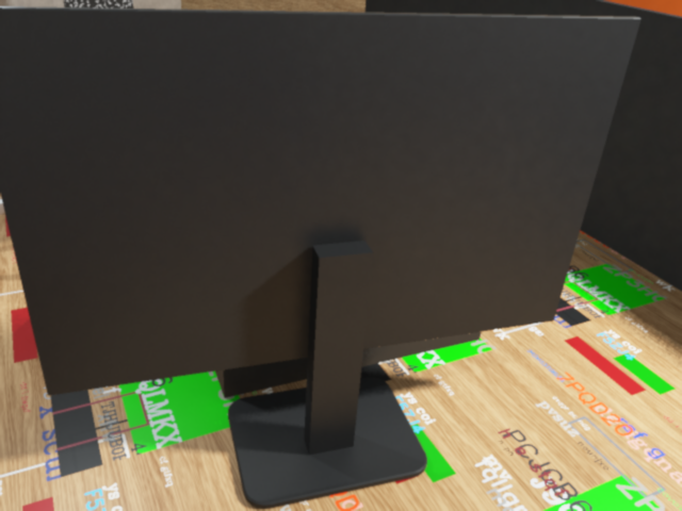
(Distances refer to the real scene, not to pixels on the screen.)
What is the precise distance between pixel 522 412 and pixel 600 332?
0.258 metres

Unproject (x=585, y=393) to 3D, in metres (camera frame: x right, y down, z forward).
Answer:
(0.343, 0.194, 0.867)

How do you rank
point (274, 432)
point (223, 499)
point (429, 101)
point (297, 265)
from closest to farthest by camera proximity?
1. point (429, 101)
2. point (297, 265)
3. point (223, 499)
4. point (274, 432)

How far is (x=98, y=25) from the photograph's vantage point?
46.1 centimetres

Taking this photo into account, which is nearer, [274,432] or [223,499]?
[223,499]

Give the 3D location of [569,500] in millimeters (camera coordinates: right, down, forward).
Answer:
(261, 281, 707)

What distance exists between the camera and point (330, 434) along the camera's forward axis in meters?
0.722

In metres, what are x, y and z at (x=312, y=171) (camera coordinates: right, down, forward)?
(-0.026, -0.078, 0.574)

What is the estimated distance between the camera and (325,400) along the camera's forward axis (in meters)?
0.691

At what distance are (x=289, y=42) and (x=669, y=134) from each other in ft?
2.793

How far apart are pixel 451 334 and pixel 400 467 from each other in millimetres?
166

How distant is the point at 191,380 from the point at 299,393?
0.151m

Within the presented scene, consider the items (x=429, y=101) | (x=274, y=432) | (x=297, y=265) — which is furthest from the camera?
(x=274, y=432)

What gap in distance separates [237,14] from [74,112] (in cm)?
15.0

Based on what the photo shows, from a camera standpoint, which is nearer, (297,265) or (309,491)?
(297,265)

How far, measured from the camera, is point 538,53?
58.2 centimetres

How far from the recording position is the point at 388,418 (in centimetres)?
78.7

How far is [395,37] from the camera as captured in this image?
1.751ft

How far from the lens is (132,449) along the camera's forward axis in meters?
0.731

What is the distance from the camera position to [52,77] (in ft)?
1.542

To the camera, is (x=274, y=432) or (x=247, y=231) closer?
(x=247, y=231)

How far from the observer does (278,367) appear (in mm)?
825

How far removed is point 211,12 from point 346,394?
1.383ft
